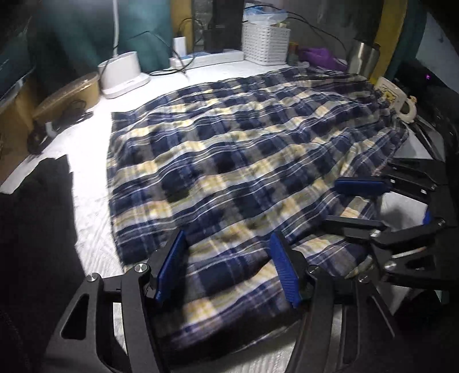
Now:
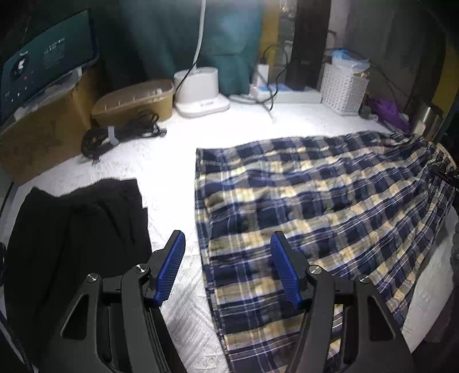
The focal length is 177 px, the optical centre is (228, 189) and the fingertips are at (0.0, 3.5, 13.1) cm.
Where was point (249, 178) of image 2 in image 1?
[149, 120]
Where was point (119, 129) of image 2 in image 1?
[55, 123]
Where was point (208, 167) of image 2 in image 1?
[118, 124]
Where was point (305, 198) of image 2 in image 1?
[202, 123]
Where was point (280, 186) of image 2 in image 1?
[178, 120]
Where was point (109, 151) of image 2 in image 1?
[50, 143]
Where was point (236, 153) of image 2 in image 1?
[144, 108]
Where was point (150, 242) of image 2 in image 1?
[73, 200]
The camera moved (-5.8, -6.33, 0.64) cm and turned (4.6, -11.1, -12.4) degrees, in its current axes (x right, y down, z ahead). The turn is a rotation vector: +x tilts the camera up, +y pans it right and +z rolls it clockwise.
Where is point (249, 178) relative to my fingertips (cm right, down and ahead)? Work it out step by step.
Same point in image 1: (149, 120)
Lens distortion: too large to triangulate
Estimated depth ~ 18.3 cm
Right of the camera = (x - centre x) * depth / focal length = (249 - 228) * 18.3 / 177 = 2.2 cm
Down from the camera = (y - centre y) * depth / focal length = (178 - 189) * 18.3 / 177 = -1.1 cm
Offset = (right, down, depth) - fingertips = (2.2, -1.1, 18.3) - (0.0, 3.5, 13.1) = (2.2, -4.6, 5.2) cm
Would closing now pinch that exact spot? no
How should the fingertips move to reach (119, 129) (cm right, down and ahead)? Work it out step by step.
Same point in image 1: (55, 123)
Lens distortion: too large to triangulate
Estimated depth ~ 23.8 cm
Right of the camera ~ -17.8 cm
Down from the camera ~ -9.8 cm
Offset = (right, down, depth) - fingertips = (-17.8, -9.8, 23.8) - (0.0, 3.5, 13.1) = (-17.8, -13.3, 10.7) cm
Would closing now pinch that exact spot? no
